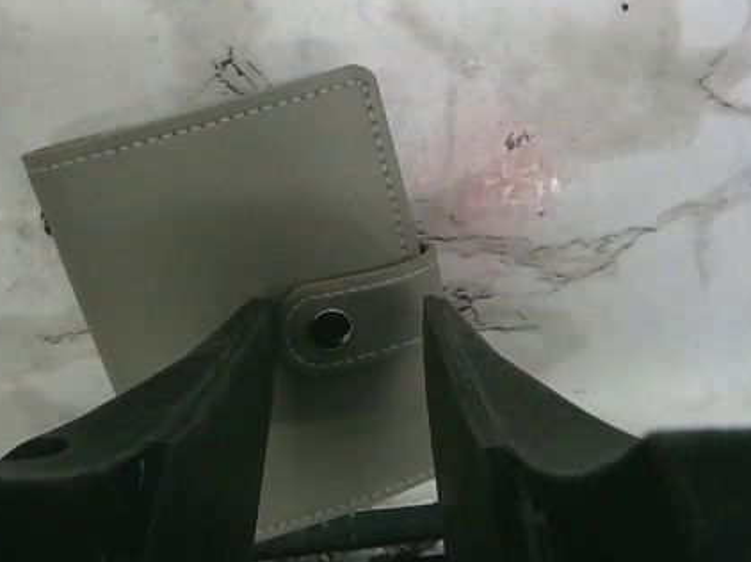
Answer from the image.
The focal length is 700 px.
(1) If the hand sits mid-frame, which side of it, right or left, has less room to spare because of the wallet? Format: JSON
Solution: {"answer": "left"}
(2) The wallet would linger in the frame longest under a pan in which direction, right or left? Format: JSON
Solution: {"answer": "left"}
